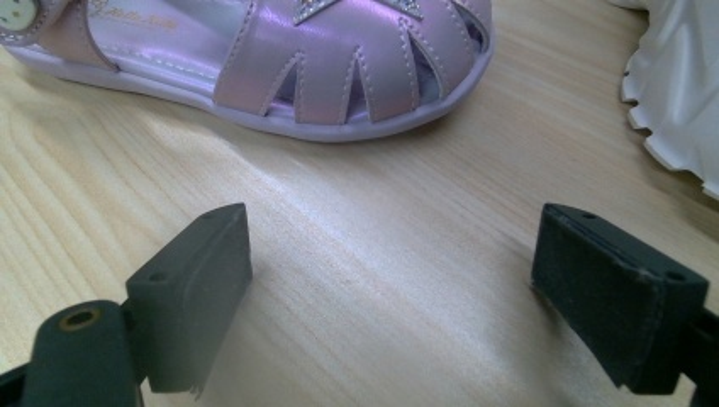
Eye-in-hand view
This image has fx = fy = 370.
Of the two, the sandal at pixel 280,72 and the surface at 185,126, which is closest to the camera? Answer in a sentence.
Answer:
Comparing the sandal at pixel 280,72 and the surface at 185,126, the smaller distance from the camera belongs to the sandal at pixel 280,72.
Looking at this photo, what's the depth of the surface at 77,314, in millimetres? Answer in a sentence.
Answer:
Along the camera's viewing axis, the surface at 77,314 is 58 mm out.
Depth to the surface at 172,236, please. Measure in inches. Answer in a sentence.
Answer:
The camera sees the surface at 172,236 at a depth of 4.3 in.
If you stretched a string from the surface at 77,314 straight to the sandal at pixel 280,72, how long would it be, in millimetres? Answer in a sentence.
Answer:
The segment joining the surface at 77,314 and the sandal at pixel 280,72 has a length of 76 mm.
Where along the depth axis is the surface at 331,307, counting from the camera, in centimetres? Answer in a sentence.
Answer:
The distance between the lens and the surface at 331,307 is 9.9 cm.
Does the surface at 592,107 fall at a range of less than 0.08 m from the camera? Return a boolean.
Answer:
False
